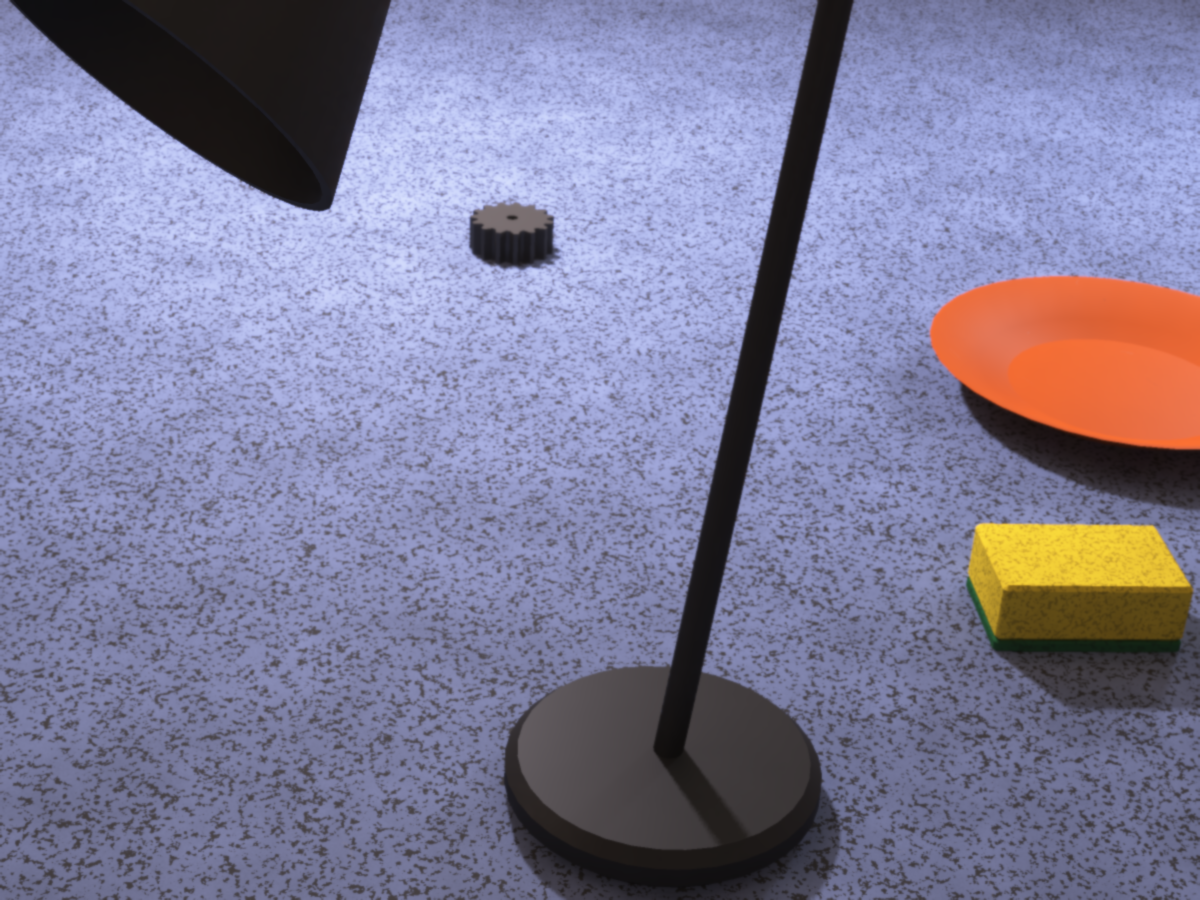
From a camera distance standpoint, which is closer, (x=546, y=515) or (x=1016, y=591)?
(x=1016, y=591)

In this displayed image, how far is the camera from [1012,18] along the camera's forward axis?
1.75 metres

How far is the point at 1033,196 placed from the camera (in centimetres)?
134.1

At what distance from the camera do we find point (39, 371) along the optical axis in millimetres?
1028

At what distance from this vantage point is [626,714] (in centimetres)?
75.3

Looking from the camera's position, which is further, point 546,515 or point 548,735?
point 546,515

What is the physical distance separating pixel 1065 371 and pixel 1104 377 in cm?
2.2

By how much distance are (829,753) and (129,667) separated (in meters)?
0.30

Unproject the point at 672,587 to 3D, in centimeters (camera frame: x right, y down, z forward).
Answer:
(3.4, 6.4, 87.0)

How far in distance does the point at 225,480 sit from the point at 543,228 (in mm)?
332

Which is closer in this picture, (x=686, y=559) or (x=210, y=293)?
(x=686, y=559)

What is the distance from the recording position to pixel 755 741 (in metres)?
0.74

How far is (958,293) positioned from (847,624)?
0.39m

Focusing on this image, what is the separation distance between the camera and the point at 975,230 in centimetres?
127.8

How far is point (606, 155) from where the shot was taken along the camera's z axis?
1372 millimetres

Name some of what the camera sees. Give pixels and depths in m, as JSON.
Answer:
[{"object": "gear", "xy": [511, 233], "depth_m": 1.180}]

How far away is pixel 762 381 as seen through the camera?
67.7 centimetres

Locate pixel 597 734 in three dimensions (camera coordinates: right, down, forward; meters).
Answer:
(-0.001, 0.112, 0.741)
